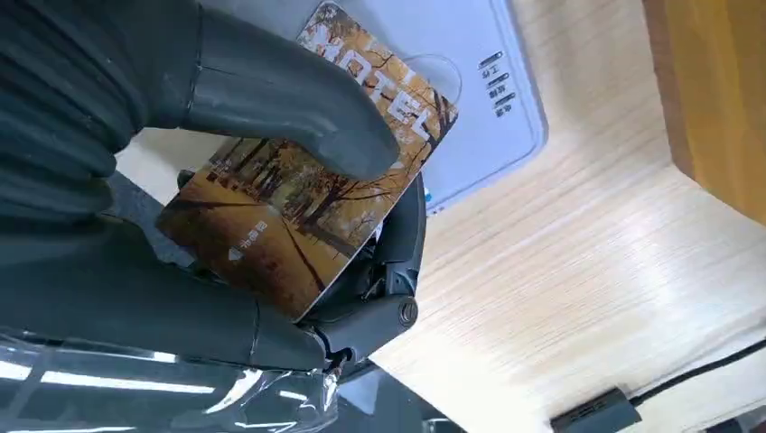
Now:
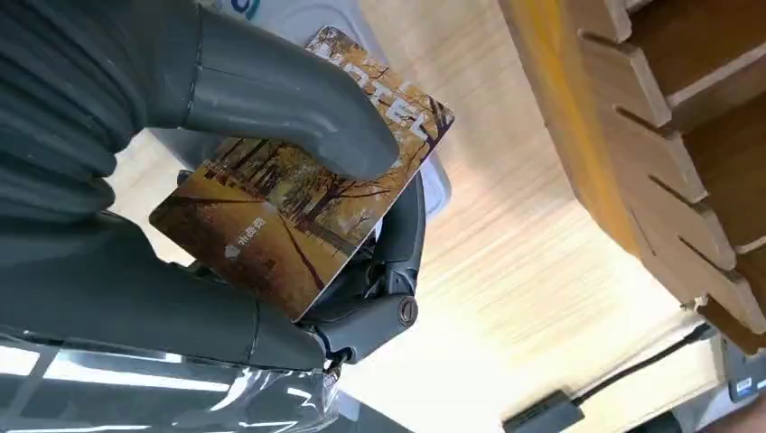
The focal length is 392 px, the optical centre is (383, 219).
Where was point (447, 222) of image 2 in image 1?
[524, 185]
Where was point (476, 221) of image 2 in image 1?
[556, 186]
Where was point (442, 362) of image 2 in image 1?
[496, 347]
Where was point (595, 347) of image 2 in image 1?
[663, 342]
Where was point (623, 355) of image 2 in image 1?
[693, 354]
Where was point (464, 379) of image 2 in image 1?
[518, 368]
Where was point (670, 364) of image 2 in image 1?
[744, 368]
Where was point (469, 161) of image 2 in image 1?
[558, 112]
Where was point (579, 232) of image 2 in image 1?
[669, 206]
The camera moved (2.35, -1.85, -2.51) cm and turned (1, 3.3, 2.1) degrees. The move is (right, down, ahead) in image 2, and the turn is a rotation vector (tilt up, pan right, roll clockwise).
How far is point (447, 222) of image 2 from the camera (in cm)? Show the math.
In image 1: (524, 185)
Lens distortion: small
Without the rotation = (524, 185) rotated by (-1, -3.3, -2.1) degrees = (498, 188)
Disparity in x = 498 − 447 = 51 px
Pixels from centre = 498 − 383 = 115 px
Depth = (focal length × move right − pixels from centre × move ahead) ÷ disparity = (392 × 2.35 − 115 × (-2.51)) ÷ 51 = (921.2 − (-288.65)) ÷ 51 = 1209.85 ÷ 51 = 23.7 cm
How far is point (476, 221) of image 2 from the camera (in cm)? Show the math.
In image 1: (556, 186)
Lens distortion: small
Without the rotation = (556, 186) rotated by (-1, -3.3, -2.1) degrees = (528, 188)
Disparity in x = 528 − 476 = 52 px
Pixels from centre = 528 − 383 = 145 px
Depth = (focal length × move right − pixels from centre × move ahead) ÷ disparity = (392 × 2.35 − 145 × (-2.51)) ÷ 52 = (921.2 − (-363.95)) ÷ 52 = 1285.15 ÷ 52 = 24.7 cm
